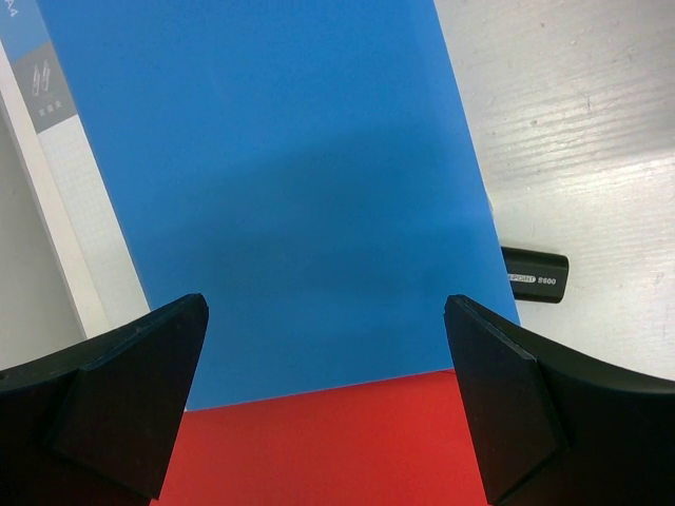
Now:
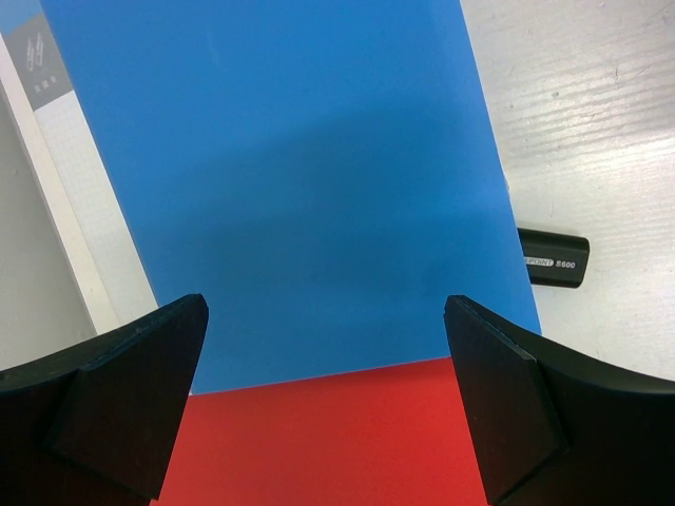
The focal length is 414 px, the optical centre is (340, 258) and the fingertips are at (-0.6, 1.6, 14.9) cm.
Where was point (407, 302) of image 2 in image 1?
[401, 313]
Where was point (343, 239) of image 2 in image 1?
[337, 253]
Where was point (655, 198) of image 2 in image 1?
[627, 219]
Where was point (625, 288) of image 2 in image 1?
[603, 303]
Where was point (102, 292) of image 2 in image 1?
[99, 309]
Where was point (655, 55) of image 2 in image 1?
[622, 88]
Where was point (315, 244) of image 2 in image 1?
[310, 256]
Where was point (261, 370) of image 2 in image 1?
[256, 384]
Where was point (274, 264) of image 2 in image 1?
[270, 276]
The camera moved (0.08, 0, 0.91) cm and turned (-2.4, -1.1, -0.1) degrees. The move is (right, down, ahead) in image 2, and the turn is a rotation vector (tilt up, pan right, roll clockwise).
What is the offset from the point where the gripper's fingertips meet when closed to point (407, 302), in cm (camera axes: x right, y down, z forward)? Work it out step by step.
Same point in image 1: (401, 313)
Lens distortion: small
With the camera's turn undone = (401, 313) rotated by (2.4, 1.1, 0.1) degrees = (409, 296)
Disparity in y = 296 - 302 = -6 px, too small to triangulate
Depth: about 20.0 cm
Right of the camera = (x - centre x) * depth / focal length = (407 - 340) * 20.0 / 414 = 3.2 cm
Down from the camera = (y - centre y) * depth / focal length = (302 - 258) * 20.0 / 414 = 2.1 cm
Offset = (right, down, depth) - fingertips = (3.2, 2.1, 20.0) - (-0.6, 1.6, 14.9) = (3.8, 0.5, 5.1) cm
Between the fingers? no
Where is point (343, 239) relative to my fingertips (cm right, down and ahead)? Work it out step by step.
Same point in image 1: (337, 253)
Lens distortion: small
With the camera's turn undone = (337, 253) rotated by (2.4, 1.1, 0.1) degrees = (345, 236)
Disparity in y = 236 - 239 = -3 px, too small to triangulate
Depth: about 20.2 cm
Right of the camera = (x - centre x) * depth / focal length = (343 - 340) * 20.2 / 414 = 0.1 cm
Down from the camera = (y - centre y) * depth / focal length = (239 - 258) * 20.2 / 414 = -0.9 cm
Offset = (right, down, depth) - fingertips = (0.1, -0.9, 20.2) - (-0.6, 1.6, 14.9) = (0.7, -2.5, 5.3) cm
Between the fingers? no
